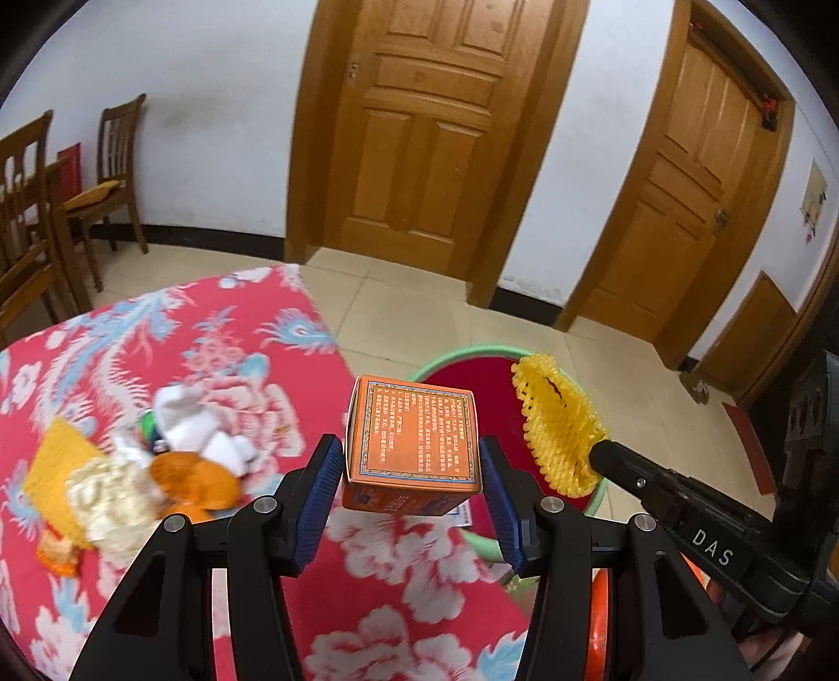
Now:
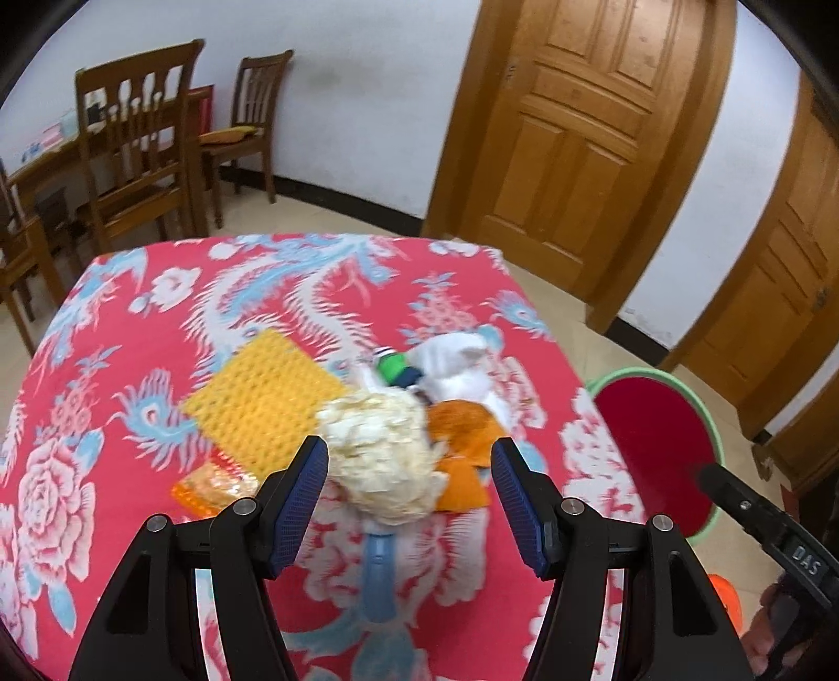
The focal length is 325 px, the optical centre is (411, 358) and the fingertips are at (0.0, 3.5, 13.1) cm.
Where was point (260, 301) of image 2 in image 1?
[76, 383]
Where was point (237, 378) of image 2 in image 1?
[45, 461]
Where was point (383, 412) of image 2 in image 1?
[101, 475]
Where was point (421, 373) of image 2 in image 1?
[159, 428]
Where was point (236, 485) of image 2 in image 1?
[59, 544]
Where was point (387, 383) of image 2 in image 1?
[140, 442]
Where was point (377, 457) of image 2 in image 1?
[99, 513]
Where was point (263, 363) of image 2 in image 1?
[56, 445]
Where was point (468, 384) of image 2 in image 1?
[189, 432]
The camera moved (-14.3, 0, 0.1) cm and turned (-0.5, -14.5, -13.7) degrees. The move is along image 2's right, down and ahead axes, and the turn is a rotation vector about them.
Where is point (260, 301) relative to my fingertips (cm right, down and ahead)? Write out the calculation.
Same point in image 1: (76, 383)
Lens distortion: too large to triangulate
Depth ≈ 27.2 cm
Right of the camera ≈ -13.9 cm
Down from the camera ≈ -5.2 cm
From the fingertips = (right, down, depth) − fingertips = (-13.9, -5.2, 27.2) − (0.0, 3.5, 13.1) = (-13.9, -8.7, 14.1) cm
Between the fingers? no
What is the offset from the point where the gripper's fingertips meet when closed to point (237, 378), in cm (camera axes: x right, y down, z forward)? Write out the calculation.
Same point in image 1: (45, 461)
Lens distortion: too large to triangulate
Depth ≈ 16.8 cm
Right of the camera ≈ -10.1 cm
Down from the camera ≈ 1.2 cm
From the fingertips = (right, down, depth) − fingertips = (-10.1, 1.2, 16.8) − (0.0, 3.5, 13.1) = (-10.1, -2.3, 3.7) cm
Between the fingers? no
